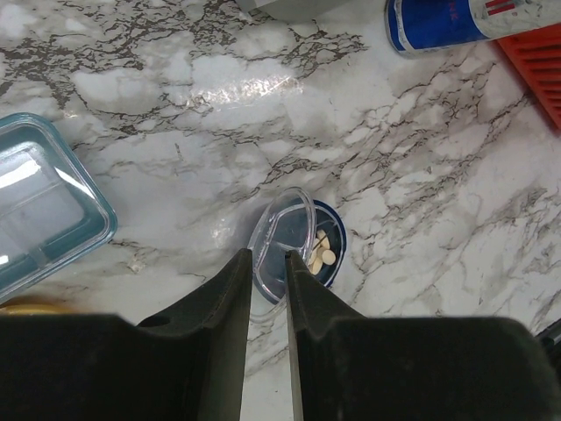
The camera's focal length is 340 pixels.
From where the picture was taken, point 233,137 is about 20.9 centimeters away.
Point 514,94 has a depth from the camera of 33.0 centimeters.
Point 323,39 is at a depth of 22.3 centimeters.
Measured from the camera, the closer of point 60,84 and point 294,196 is point 60,84.
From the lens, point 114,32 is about 16.9 centimeters away.
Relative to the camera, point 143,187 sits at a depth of 19.0 centimeters.
